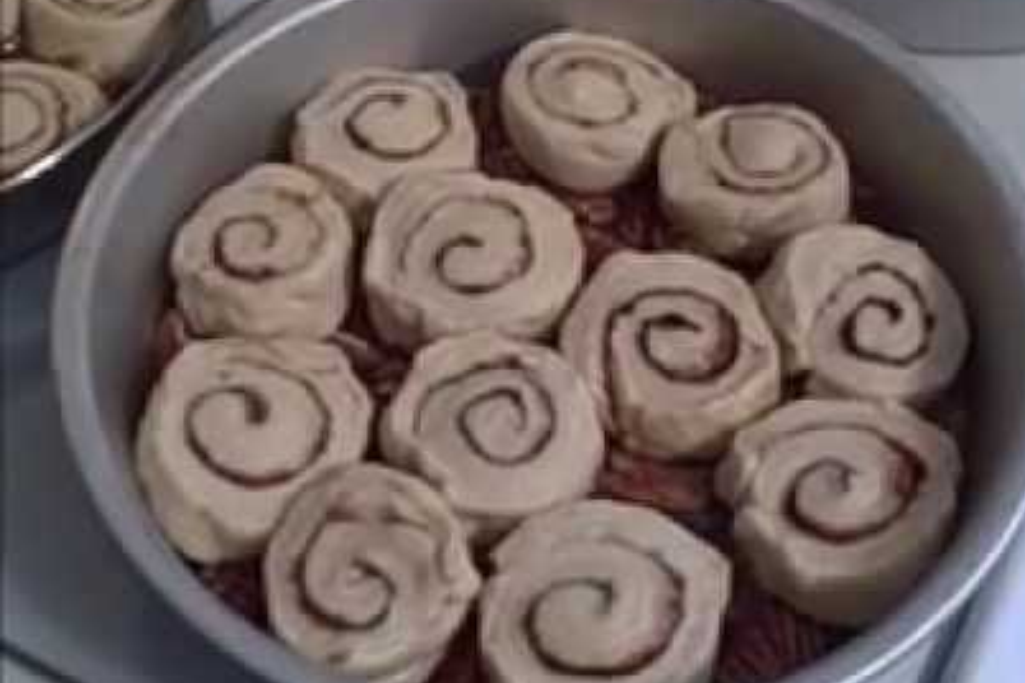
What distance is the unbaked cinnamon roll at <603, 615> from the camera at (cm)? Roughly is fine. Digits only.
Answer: 76
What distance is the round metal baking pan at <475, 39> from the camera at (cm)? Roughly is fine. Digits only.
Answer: 87
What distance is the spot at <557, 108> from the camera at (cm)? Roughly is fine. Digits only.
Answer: 84
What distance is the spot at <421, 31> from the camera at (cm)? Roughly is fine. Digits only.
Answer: 86
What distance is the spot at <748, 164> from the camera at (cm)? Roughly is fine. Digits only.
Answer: 84
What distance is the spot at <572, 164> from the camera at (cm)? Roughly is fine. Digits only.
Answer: 85
